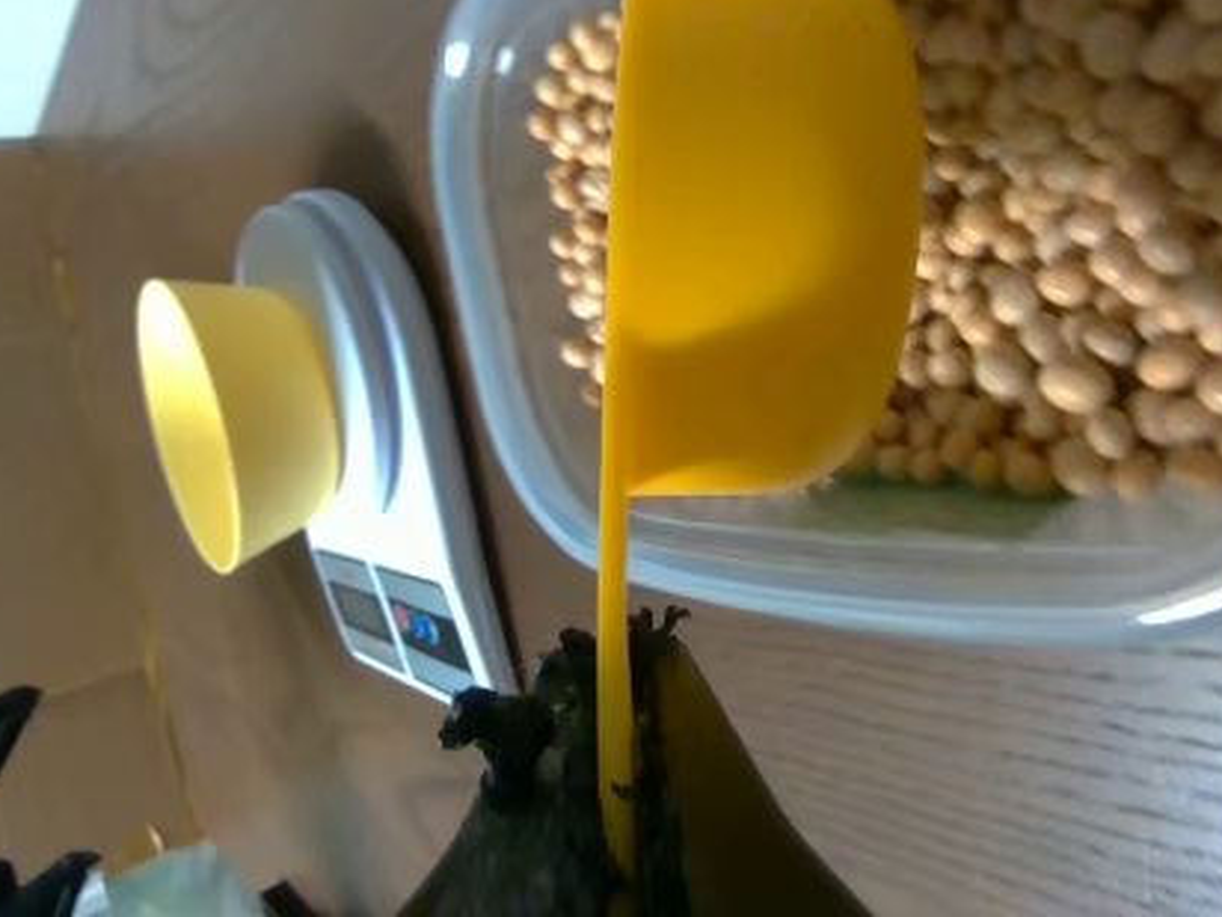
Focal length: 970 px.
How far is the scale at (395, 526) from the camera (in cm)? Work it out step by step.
Actual size ≈ 21.7 cm
Edge pixels: (305, 190), (441, 698)
Size in the image = √((441 − 305)² + (698 − 190)²) = 526 px
Depth = focal length × actual size ÷ size in the image = 970 × 21.7 ÷ 526 = 40.0 cm
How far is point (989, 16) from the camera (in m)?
0.13
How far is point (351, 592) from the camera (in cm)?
45.6
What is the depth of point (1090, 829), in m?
0.19
